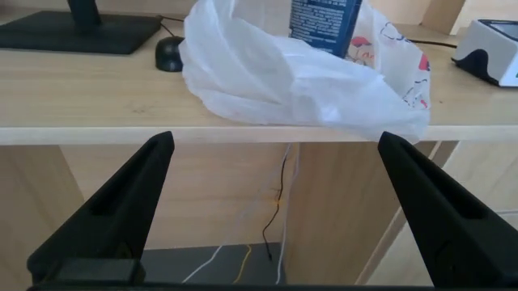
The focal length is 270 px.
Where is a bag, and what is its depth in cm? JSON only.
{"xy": [263, 79], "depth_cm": 22.1}
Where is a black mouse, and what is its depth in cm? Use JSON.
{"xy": [170, 64], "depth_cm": 33.8}
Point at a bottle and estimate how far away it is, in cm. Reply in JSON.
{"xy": [322, 19], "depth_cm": 24.3}
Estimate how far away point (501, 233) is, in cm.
7.4
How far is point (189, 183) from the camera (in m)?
0.86
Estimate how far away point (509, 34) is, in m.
0.37
